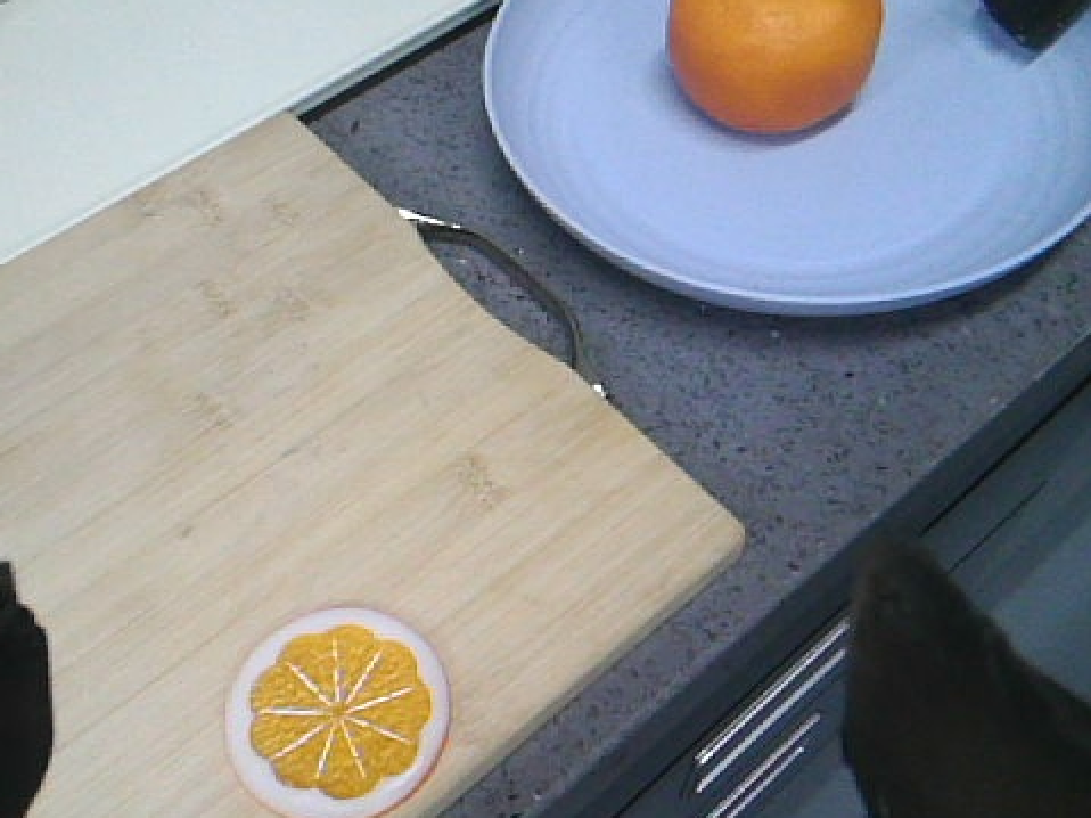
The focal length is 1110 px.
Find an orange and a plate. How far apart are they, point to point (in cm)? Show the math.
Orange: pixel (775, 21), depth ~ 37.8 cm
Plate: pixel (978, 146), depth ~ 41.3 cm
Gap in the image plane ~ 9.0 cm
Depth gap = 41.3 - 37.8 = 3.5 cm
Total distance = sqrt(gap in the image plane**2 + depth gap**2) = sqrt(9.0**2 + 3.5**2) = 9.7 cm
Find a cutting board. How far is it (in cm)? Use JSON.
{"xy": [228, 413], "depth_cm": 35.0}
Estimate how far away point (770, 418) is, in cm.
35.6
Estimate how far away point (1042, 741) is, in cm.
7.5
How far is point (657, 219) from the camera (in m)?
0.399
